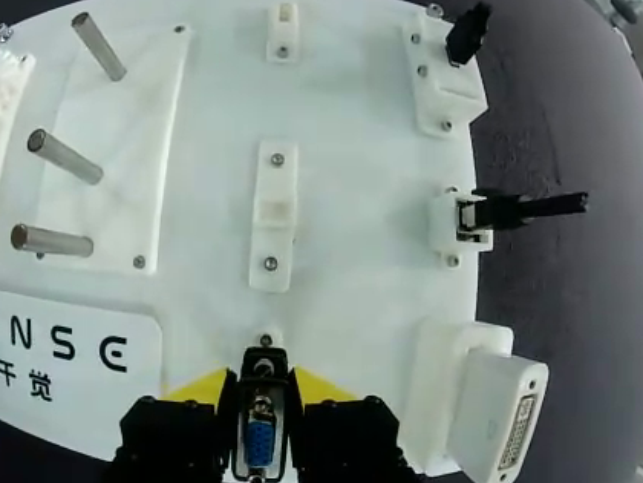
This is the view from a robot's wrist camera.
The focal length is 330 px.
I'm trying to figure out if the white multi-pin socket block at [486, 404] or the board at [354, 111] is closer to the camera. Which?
the white multi-pin socket block

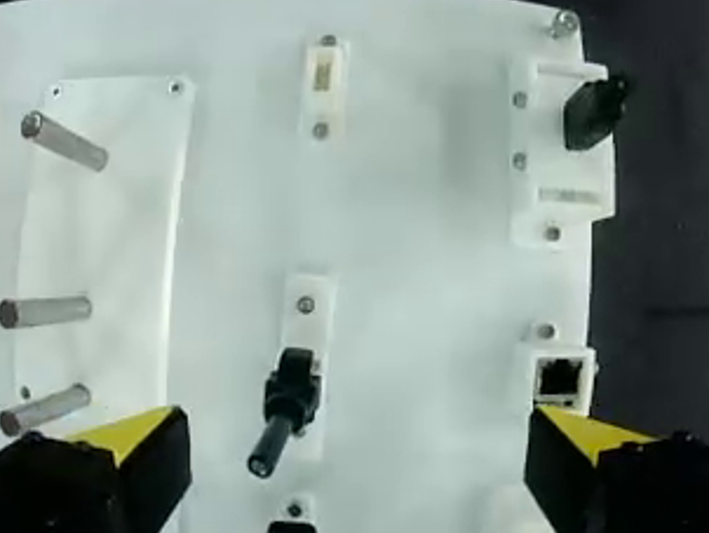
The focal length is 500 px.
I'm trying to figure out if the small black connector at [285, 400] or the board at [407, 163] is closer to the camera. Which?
the small black connector

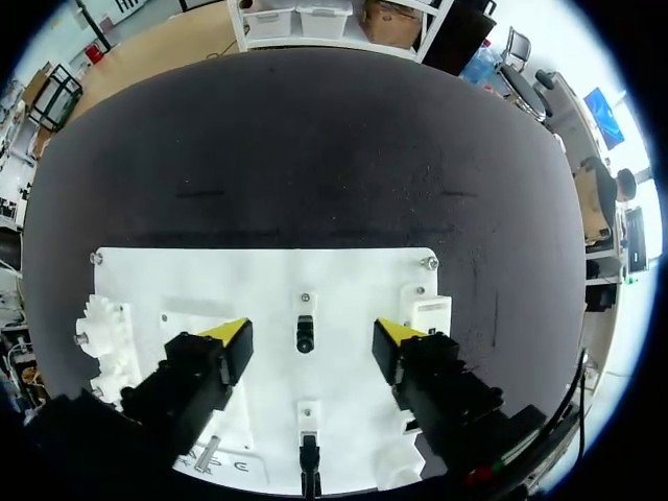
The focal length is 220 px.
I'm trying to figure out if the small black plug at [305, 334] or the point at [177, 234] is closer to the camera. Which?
the small black plug at [305, 334]

